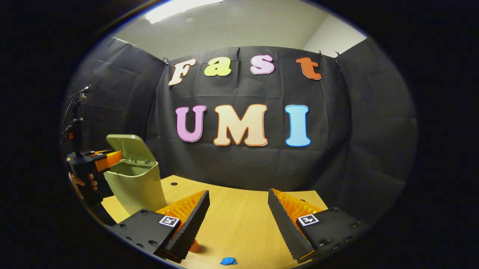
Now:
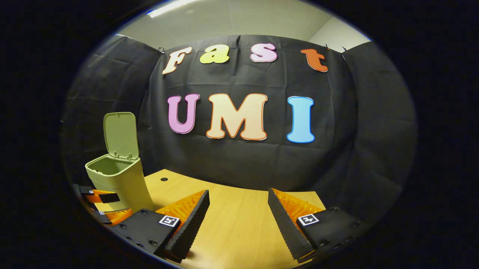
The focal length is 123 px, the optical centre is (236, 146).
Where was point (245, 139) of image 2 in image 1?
[248, 145]
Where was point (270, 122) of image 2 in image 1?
[270, 129]
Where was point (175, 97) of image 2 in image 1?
[183, 108]
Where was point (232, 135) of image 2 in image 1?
[236, 142]
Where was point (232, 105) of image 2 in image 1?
[236, 115]
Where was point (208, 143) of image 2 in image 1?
[214, 150]
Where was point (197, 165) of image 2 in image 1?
[205, 170]
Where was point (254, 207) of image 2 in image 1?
[258, 208]
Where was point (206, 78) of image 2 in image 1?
[211, 90]
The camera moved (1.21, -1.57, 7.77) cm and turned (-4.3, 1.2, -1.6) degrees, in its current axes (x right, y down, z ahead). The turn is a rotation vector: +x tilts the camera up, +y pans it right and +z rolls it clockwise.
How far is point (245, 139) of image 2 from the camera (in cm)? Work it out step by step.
In image 1: (248, 145)
Lens distortion: small
Corrected for the turn = (248, 145) rotated by (4.3, -1.2, 1.6) degrees = (246, 136)
Disparity in y = 136 - 139 = -3 px, too small to triangulate
Depth by eye ~ 62.6 cm
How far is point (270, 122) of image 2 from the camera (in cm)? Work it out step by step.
In image 1: (270, 129)
Lens distortion: small
Corrected for the turn = (270, 129) rotated by (4.3, -1.2, 1.6) degrees = (268, 121)
Disparity in x = 268 - 270 = -2 px, too small to triangulate
Depth by eye ~ 58.6 cm
